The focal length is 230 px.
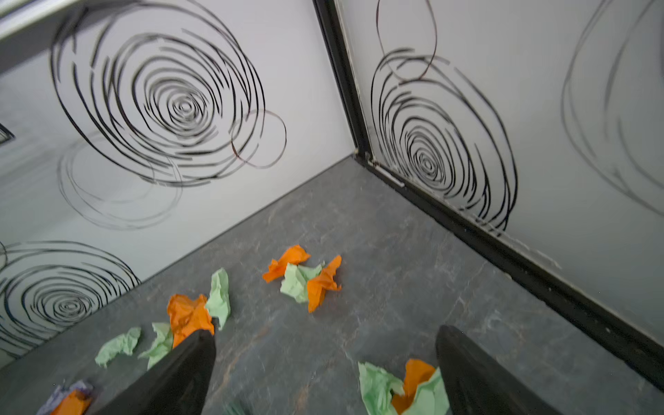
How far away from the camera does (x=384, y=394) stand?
19.7 cm

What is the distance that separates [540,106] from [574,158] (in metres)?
0.051

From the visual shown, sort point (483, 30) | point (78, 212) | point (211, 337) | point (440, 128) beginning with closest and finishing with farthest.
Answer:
point (211, 337) → point (483, 30) → point (440, 128) → point (78, 212)

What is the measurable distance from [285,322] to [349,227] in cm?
16.7

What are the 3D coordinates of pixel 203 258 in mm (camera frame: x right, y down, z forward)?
(-258, 102, 495)

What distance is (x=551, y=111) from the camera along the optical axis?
0.647 feet

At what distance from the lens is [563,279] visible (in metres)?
0.264

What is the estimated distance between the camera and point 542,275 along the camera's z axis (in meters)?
0.276

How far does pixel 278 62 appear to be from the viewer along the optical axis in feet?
1.503

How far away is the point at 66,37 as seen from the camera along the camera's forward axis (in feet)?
1.149

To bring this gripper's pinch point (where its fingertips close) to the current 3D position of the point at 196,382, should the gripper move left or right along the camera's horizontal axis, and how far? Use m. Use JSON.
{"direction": "left", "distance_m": 0.044}

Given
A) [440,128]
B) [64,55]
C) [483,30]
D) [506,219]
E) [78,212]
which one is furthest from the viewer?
[78,212]

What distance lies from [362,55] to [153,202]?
0.506m

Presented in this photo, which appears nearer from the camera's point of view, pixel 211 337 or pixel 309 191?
pixel 211 337

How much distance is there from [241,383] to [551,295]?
35.8cm

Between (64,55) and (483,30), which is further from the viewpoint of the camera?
(64,55)

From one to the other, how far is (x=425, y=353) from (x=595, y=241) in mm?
186

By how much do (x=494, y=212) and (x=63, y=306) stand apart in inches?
34.55

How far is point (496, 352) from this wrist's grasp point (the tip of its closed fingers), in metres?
0.210

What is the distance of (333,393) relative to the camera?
23.8 centimetres

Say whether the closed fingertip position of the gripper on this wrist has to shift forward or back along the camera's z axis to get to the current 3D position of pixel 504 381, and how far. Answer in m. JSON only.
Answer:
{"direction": "back", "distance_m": 0.031}

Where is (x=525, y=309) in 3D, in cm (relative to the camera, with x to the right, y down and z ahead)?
(19.5, 9.3, 22.4)

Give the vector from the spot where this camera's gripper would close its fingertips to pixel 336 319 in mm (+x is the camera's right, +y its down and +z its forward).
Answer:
(16, 82, 196)

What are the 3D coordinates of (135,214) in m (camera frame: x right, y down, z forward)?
(-0.403, 0.015, 0.496)

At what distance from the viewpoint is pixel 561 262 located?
25.7cm

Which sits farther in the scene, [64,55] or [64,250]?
[64,250]

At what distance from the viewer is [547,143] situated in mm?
212
